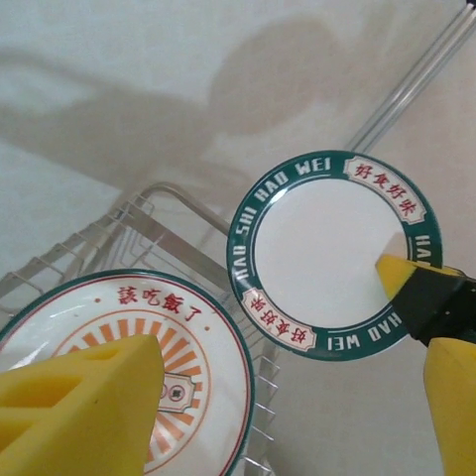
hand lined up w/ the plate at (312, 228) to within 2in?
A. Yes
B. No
B. No

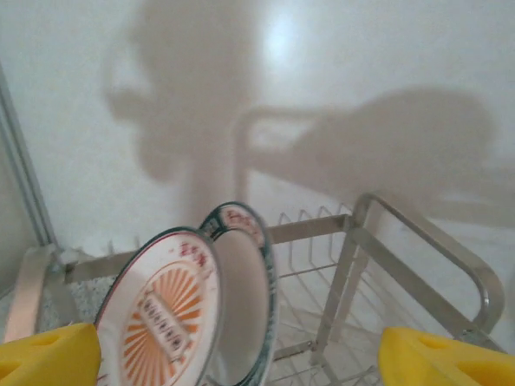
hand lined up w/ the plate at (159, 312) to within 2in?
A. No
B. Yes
A. No

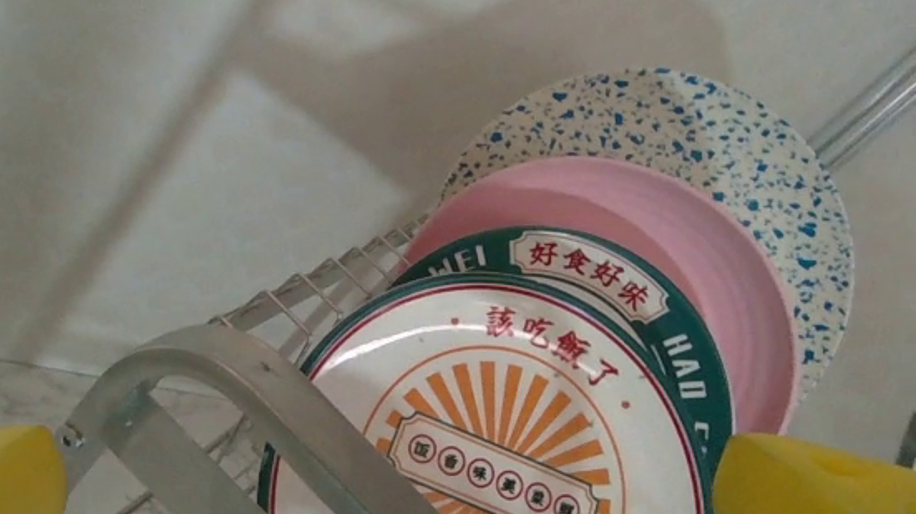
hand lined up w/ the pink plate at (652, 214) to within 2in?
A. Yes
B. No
B. No

